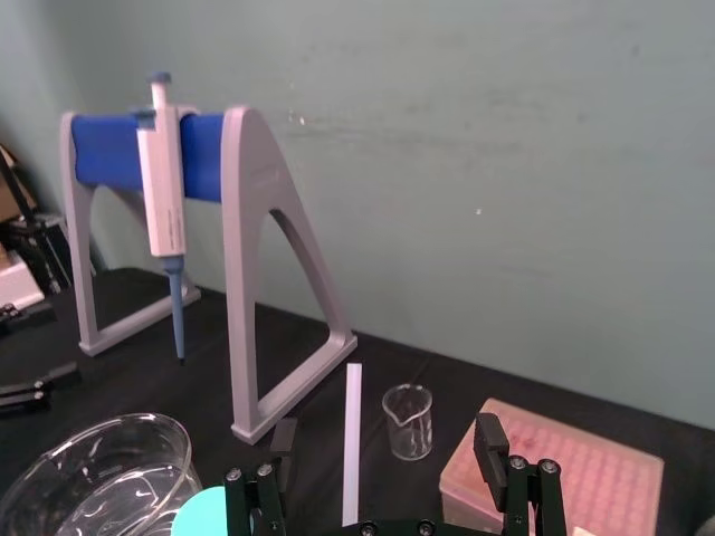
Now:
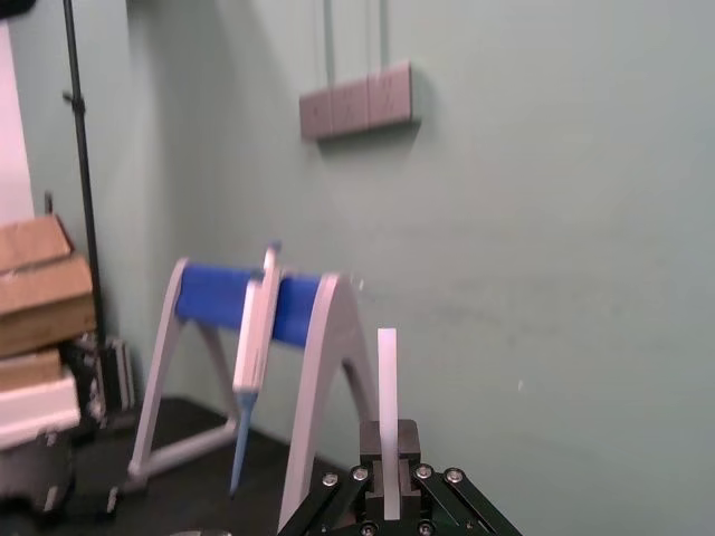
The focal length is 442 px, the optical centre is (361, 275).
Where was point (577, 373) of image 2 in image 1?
[535, 193]
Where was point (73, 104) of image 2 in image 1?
out of view
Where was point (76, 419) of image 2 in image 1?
[41, 301]
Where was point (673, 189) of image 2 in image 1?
out of view
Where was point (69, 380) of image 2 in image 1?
[21, 264]
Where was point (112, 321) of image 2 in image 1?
[47, 198]
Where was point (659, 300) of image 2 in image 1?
[627, 101]
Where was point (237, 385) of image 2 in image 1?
[155, 252]
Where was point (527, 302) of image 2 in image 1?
[484, 119]
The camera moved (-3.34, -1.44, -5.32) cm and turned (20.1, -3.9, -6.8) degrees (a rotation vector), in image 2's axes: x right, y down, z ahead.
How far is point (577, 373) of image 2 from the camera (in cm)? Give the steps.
Match in image 1: (535, 193)
Lens distortion: small
With the camera's turn undone = (535, 193) rotated by (-20.1, 3.9, 6.8) degrees = (571, 373)
Disparity in x = 571 - 577 = -6 px, too small to triangulate
Depth by eye: about 63.4 cm
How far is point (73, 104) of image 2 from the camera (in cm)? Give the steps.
Match in image 1: out of view, so can't triangulate
Depth by eye: about 94.6 cm
